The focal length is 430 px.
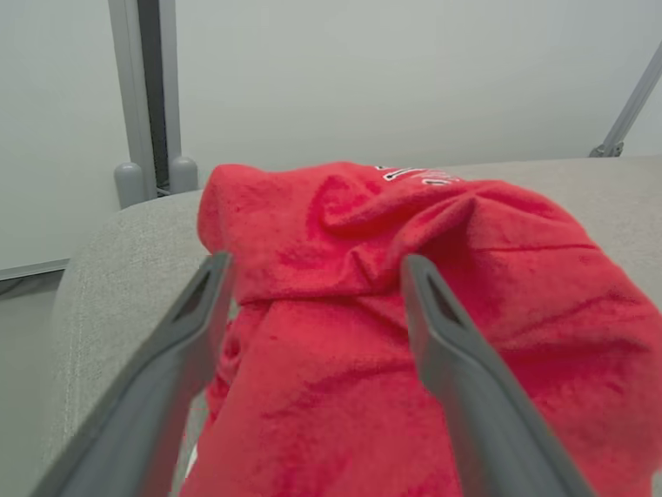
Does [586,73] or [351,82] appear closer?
[351,82]

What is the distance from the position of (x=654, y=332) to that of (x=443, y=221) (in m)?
0.068

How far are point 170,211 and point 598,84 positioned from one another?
0.982 meters

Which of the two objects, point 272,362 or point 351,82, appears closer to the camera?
point 272,362

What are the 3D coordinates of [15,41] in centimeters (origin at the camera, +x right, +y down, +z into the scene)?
(-36.5, -24.0, 46.7)

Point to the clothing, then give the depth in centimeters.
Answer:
(357, 399), 15.1 centimeters

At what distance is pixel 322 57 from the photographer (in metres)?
0.639

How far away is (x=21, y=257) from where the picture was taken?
636mm

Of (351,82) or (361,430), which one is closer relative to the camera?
(361,430)

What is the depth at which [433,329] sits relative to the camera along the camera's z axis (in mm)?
84

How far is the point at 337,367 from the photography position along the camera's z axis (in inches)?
5.97

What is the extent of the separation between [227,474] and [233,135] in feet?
1.934

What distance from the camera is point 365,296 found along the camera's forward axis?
0.168 metres

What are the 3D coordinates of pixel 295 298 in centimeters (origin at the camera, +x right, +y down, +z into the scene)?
(-1.5, 2.0, 17.0)

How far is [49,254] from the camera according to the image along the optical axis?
65.6cm

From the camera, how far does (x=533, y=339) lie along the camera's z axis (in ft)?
0.422

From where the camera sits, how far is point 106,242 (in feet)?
1.139

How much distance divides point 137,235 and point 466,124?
70.5 cm
